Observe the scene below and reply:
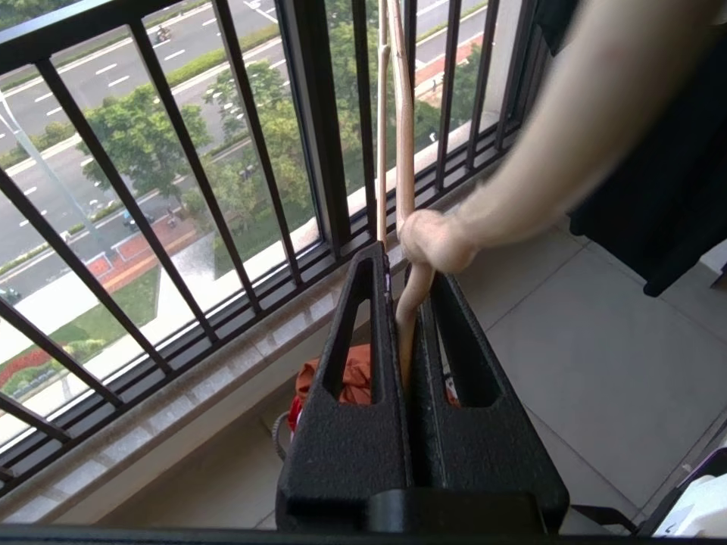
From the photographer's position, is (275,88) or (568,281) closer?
(275,88)

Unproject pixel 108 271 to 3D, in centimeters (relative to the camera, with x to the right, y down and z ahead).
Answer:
(-44.6, -0.2, 84.6)

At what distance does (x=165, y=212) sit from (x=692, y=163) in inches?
33.28

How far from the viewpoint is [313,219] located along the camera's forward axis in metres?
1.135

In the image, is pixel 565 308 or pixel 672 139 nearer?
pixel 672 139

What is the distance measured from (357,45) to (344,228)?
0.412m

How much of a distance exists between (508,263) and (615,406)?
1.595ft

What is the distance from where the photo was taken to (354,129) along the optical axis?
3.333 ft

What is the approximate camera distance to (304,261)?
1.140 metres

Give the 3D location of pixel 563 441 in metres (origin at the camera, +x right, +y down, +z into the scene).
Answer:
(0.501, 0.424, 1.220)

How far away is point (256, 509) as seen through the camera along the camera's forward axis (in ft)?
3.630

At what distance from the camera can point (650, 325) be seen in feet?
4.611

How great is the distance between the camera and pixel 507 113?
56.81 inches

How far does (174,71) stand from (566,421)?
1.172 m

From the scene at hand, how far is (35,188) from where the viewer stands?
686mm

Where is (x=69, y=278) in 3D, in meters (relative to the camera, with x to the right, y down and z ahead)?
(-0.495, 0.011, 0.810)

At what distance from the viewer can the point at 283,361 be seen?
1155 millimetres

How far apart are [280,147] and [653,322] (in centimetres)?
116.5

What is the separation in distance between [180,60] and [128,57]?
72mm

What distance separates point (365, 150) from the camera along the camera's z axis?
106.1 cm
